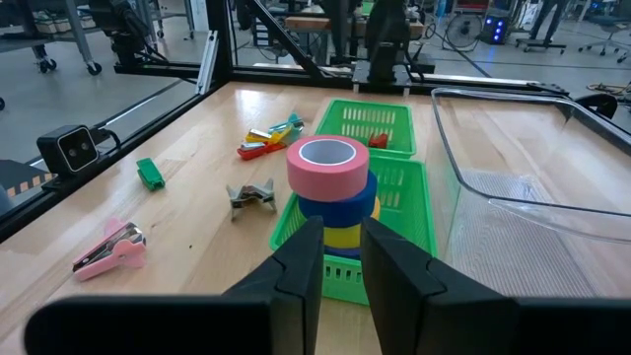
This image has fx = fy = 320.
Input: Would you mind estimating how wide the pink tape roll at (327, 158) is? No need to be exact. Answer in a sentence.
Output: The real-world width of the pink tape roll at (327, 158) is close to 6 centimeters.
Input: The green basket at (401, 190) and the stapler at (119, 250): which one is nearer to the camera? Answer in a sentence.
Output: Between the stapler at (119, 250) and the green basket at (401, 190), the nearer to the camera turns out to be the stapler.
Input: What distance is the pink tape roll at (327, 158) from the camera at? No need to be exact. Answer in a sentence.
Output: The pink tape roll at (327, 158) lies at roughly 24 centimeters from the camera.
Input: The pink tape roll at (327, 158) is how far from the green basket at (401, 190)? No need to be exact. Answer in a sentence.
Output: The straight-line distance between the green basket at (401, 190) and the pink tape roll at (327, 158) is 13 centimeters.
